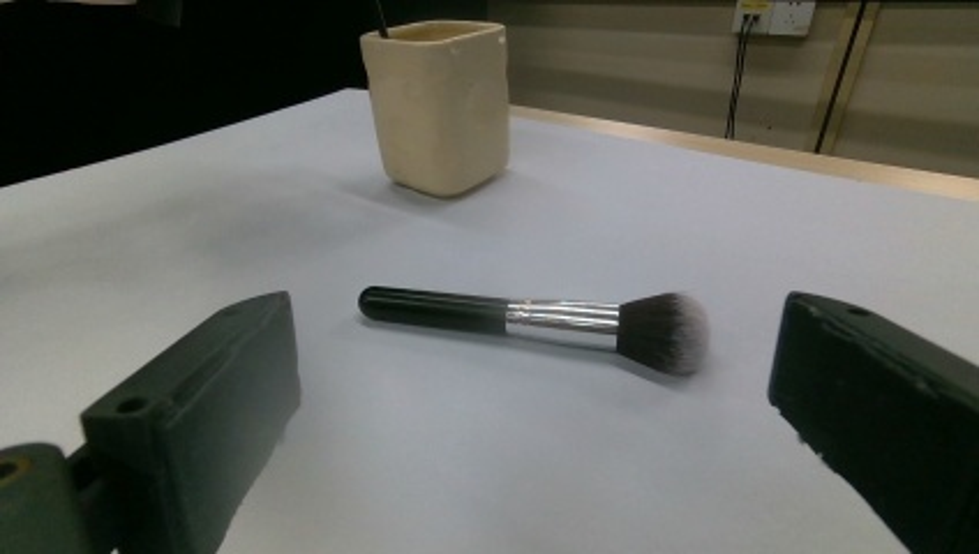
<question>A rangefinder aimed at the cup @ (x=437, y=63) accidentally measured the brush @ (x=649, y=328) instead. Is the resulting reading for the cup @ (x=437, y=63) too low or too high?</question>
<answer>Too low.</answer>
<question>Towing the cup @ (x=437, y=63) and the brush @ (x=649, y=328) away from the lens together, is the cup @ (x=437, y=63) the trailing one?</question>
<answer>No.</answer>
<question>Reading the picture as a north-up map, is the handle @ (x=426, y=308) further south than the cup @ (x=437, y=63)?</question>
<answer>Yes.</answer>
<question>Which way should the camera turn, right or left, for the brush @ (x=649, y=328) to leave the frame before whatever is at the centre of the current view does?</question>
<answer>Left.</answer>
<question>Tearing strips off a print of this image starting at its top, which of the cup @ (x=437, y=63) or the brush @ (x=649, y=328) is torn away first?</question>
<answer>The cup.</answer>
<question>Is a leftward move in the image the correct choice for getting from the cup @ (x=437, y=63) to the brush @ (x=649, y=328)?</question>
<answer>No.</answer>
